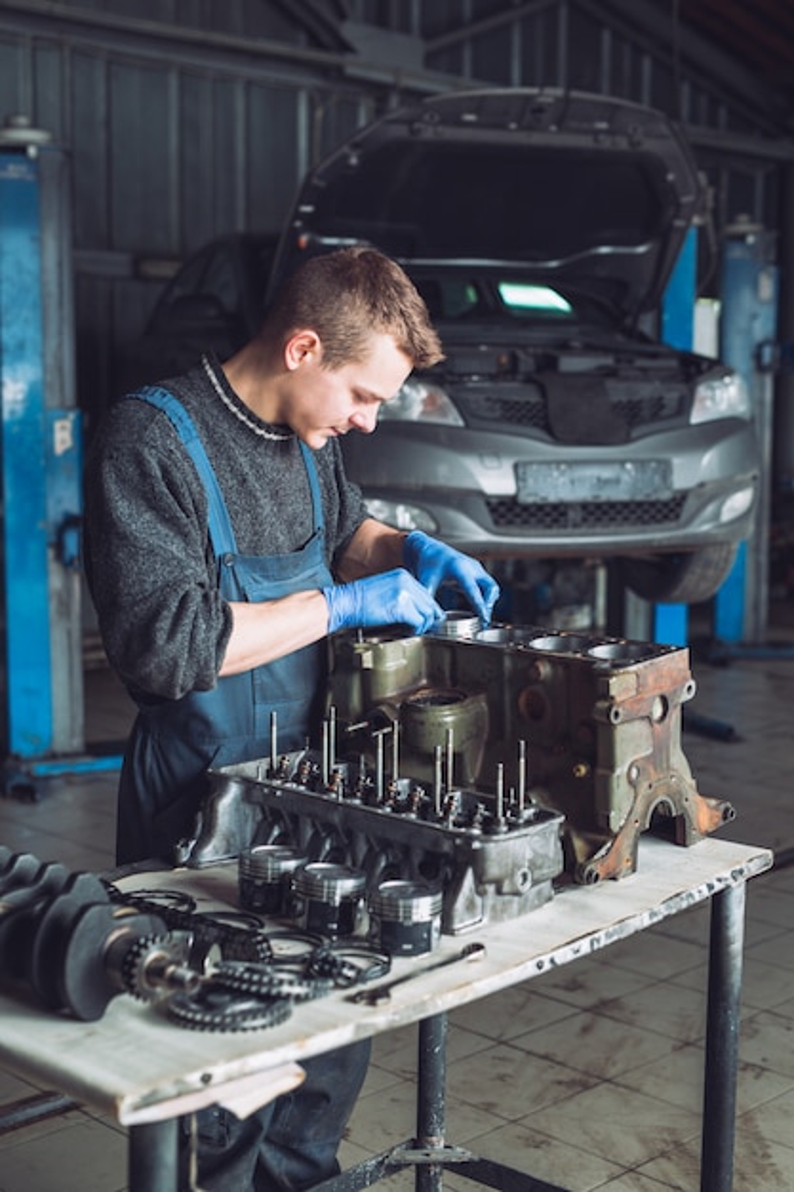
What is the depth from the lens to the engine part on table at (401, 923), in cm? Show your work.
Edge pixels: (406, 880), (406, 957)
Actual size across the view ~ 8.5 cm
Size in pixels = 957 - 880 = 77 px
Focal length ~ 1550 px
Depth = focal length * actual size / size in pixels = 1550 * 8.5 / 77 = 171.1 cm
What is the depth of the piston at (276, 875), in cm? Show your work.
Edge pixels: (272, 844), (272, 915)
Actual size across the view ~ 8.5 cm
Size in pixels = 915 - 844 = 71 px
Depth = focal length * actual size / size in pixels = 1550 * 8.5 / 71 = 185.6 cm
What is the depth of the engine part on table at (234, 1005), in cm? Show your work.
Edge pixels: (163, 1005), (291, 1013)
Actual size across the view ~ 12.5 cm
Size in pixels = sqrt((291 - 163)**2 + (1013 - 1005)**2) = 128 px
Depth = focal length * actual size / size in pixels = 1550 * 12.5 / 128 = 151.4 cm
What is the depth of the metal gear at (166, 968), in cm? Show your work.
Edge pixels: (121, 975), (201, 975)
Actual size across the view ~ 7.9 cm
Size in pixels = 201 - 121 = 80 px
Depth = focal length * actual size / size in pixels = 1550 * 7.9 / 80 = 153.1 cm
